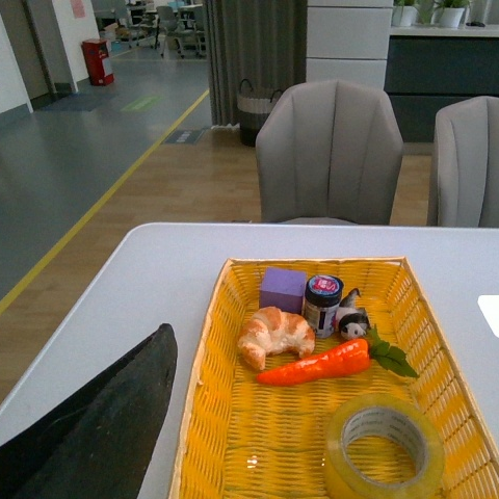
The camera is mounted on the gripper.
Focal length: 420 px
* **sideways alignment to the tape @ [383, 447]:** right by 7.9 cm
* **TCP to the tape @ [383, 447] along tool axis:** 20.2 cm
